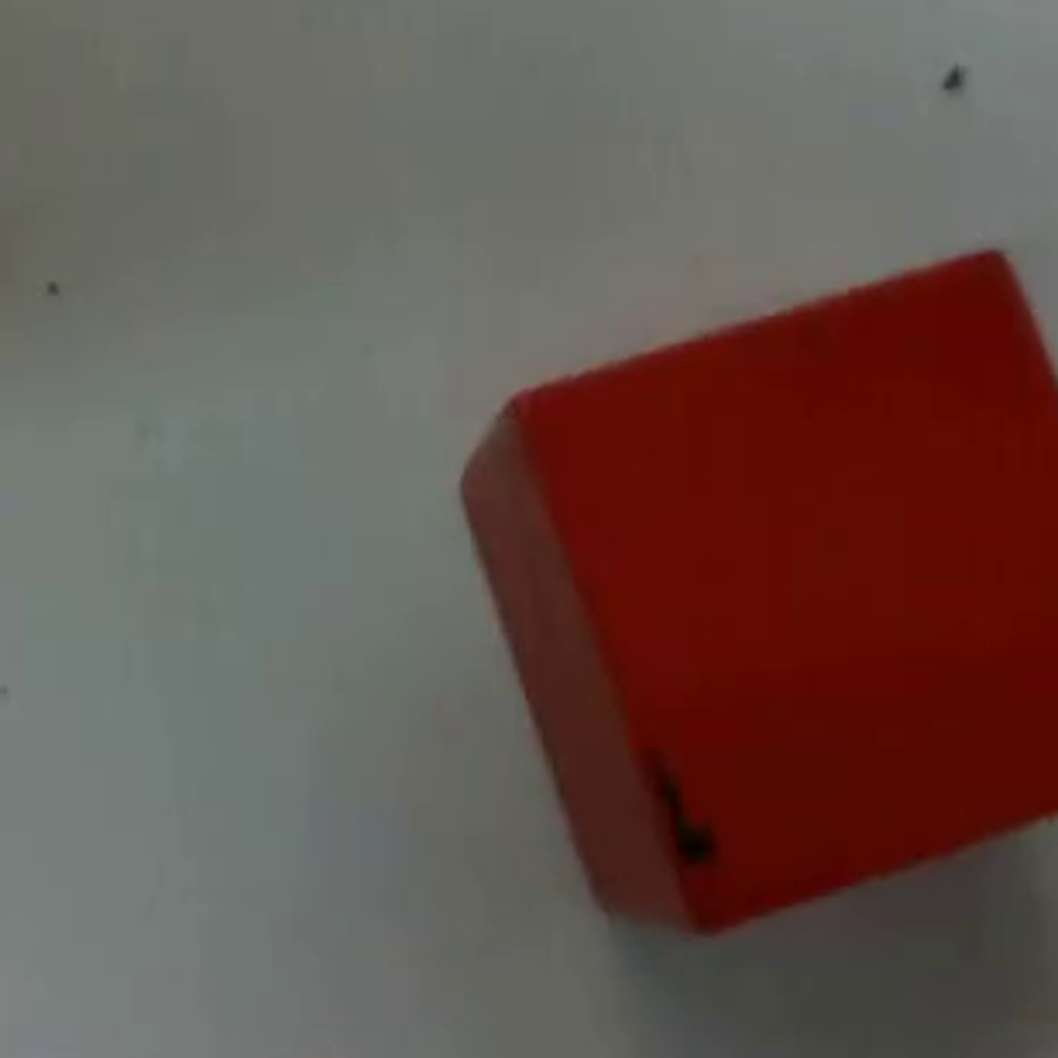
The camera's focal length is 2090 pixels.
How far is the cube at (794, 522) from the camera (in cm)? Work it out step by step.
Real size ≈ 5.0 cm
Endpoints: (728, 327), (911, 867)
Size in pixels = √((911 - 728)² + (867 - 327)²) = 570 px
Depth = focal length · real size / size in pixels = 2090 · 5.0 / 570 = 18.3 cm
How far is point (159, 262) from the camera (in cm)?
23.2
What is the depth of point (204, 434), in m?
0.230
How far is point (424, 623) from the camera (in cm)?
23.2
